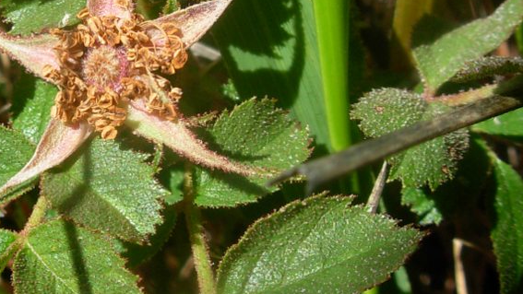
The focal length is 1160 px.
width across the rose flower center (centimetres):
1.2
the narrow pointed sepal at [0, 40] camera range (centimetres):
10.6
